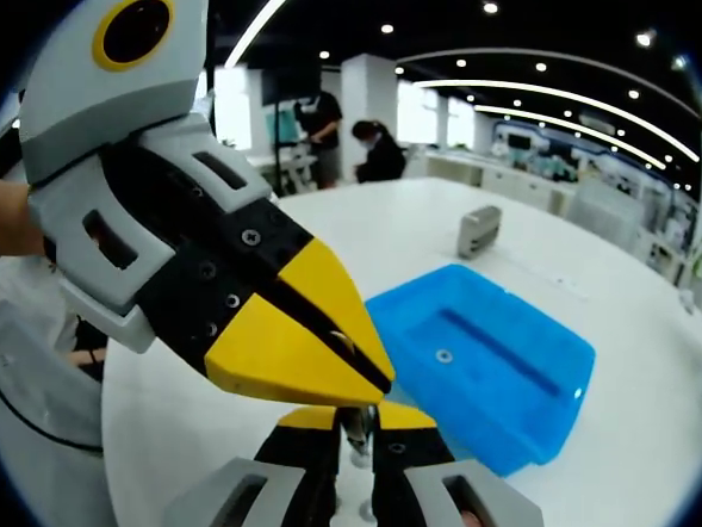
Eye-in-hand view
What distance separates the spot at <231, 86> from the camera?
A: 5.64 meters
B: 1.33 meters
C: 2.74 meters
C
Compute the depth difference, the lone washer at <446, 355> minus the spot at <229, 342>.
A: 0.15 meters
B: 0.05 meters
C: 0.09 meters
A
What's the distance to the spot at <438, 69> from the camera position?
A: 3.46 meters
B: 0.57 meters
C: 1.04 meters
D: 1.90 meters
A
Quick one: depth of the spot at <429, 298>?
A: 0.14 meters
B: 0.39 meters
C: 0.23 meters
C
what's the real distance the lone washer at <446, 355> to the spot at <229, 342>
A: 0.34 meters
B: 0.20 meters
B
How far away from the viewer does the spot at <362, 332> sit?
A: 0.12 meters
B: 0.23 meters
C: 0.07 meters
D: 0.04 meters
C
